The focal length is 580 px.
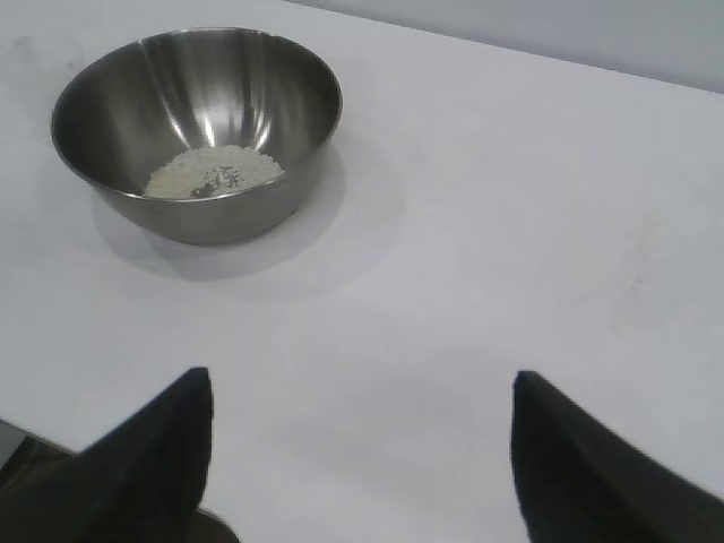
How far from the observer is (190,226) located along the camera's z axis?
28.4cm

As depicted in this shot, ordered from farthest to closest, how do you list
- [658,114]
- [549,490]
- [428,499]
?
[658,114], [428,499], [549,490]

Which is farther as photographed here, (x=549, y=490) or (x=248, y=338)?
(x=248, y=338)

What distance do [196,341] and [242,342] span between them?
2.3cm

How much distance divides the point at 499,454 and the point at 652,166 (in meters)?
0.236

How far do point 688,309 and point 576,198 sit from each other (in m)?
0.092

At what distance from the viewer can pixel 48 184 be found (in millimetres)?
352

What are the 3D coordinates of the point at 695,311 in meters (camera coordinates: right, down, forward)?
(0.177, 0.028, 0.314)

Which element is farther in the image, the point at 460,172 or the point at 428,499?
the point at 460,172

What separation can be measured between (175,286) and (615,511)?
26.7 centimetres

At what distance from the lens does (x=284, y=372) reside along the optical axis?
27.9 centimetres

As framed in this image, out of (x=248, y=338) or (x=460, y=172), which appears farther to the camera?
(x=460, y=172)

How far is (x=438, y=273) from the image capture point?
1.057ft

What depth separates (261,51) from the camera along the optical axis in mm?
359

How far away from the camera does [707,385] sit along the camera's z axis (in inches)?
11.28

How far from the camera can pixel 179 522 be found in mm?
104

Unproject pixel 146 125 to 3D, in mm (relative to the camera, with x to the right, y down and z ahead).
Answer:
(-133, -81, 355)

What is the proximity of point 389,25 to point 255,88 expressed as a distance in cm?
17.5

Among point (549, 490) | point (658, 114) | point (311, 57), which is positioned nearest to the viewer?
point (549, 490)

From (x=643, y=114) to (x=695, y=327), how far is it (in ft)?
0.608

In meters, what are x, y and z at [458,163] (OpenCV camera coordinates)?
(0.061, -0.063, 0.381)

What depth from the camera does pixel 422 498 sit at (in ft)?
0.805

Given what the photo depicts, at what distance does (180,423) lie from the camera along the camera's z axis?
101mm
